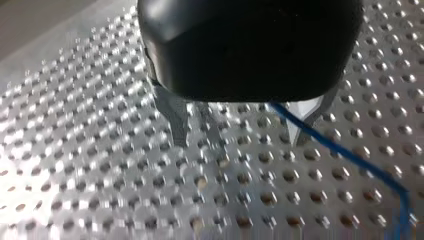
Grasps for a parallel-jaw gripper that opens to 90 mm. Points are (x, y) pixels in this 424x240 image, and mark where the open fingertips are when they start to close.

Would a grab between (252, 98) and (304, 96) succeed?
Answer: No

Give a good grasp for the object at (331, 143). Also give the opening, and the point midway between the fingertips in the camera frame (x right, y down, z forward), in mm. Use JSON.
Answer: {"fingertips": [[275, 139], [356, 153]], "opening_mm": 47, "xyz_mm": [60, 10, 185]}

